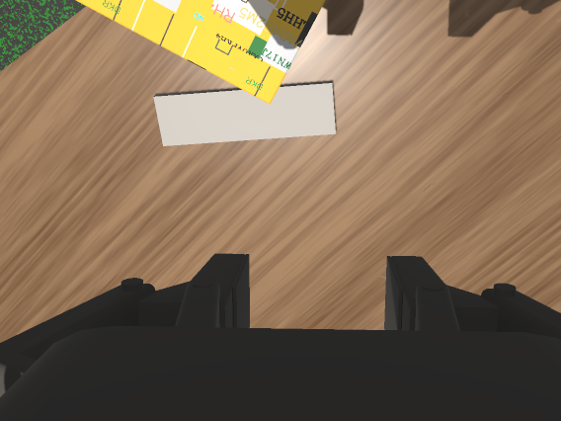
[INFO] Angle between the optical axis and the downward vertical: 26 degrees
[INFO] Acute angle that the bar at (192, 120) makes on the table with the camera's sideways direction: 6 degrees
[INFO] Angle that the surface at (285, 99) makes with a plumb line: 90 degrees
